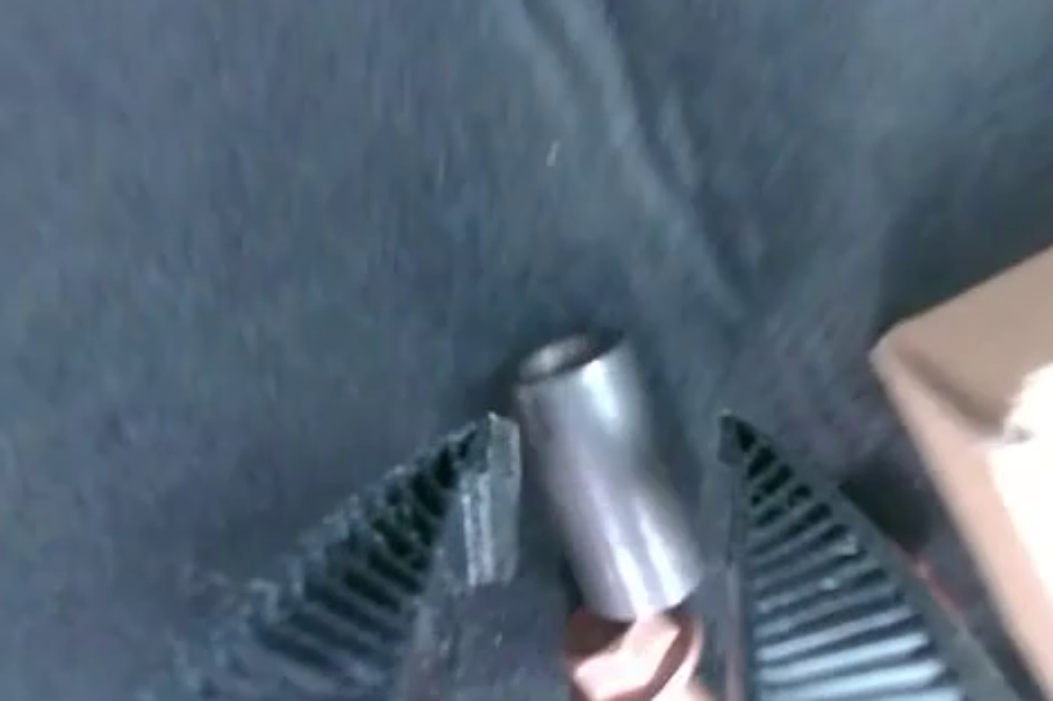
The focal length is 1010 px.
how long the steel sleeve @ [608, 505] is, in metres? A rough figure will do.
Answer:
roughly 0.04 m
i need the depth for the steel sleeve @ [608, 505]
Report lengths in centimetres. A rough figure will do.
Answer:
roughly 13 cm
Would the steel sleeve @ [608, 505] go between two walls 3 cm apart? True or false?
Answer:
true
